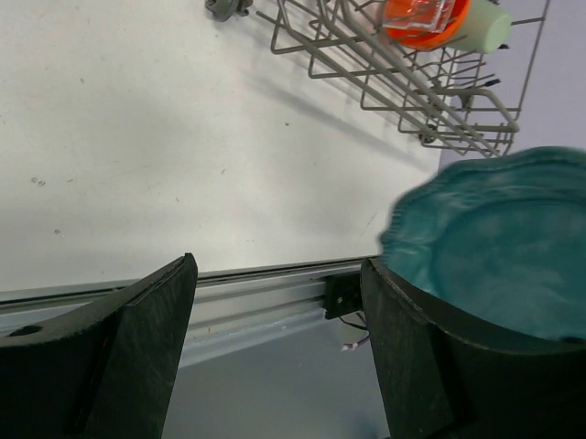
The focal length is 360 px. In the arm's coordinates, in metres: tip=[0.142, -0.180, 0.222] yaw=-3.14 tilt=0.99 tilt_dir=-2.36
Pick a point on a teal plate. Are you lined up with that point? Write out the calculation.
Teal plate: pixel (489, 237)
Going straight down, the gripper lands at: (94, 196)
Error right in the image ≈ 0.144 m
Error up in the image ≈ -0.010 m
Image right, in the arm's axes = (cos(yaw), sin(yaw)) = (cos(-3.14), sin(-3.14)) = (-1.000, -0.002)
Image up, in the arm's axes = (-sin(yaw), cos(yaw)) = (0.002, -1.000)
Move = error right × image right + error up × image up = 0.144 × (-1.000, -0.002) + (-0.010) × (0.002, -1.000) = (-0.144, 0.010) m
Goal = tip + move = (0.142, -0.180) + (-0.144, 0.010) = (-0.002, -0.170) m
Distance to move = √((-0.144)² + 0.010²) = 0.144 m
Lined up (within 0.02 m)? 0.144 ≥ 0.02, so no
